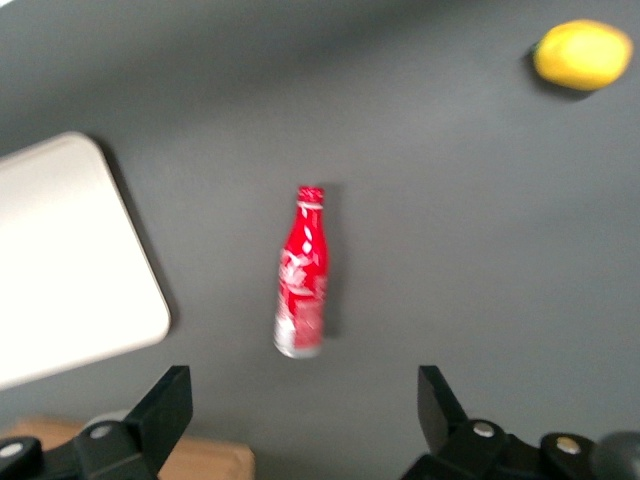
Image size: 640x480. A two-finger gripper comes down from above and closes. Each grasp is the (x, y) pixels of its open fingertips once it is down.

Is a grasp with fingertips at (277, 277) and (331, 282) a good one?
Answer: Yes

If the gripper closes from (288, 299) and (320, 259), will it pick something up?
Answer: No

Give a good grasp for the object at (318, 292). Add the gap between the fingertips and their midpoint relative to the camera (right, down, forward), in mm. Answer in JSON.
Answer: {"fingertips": [[275, 267], [336, 275]], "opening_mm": 71, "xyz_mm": [-21, 35, 439]}

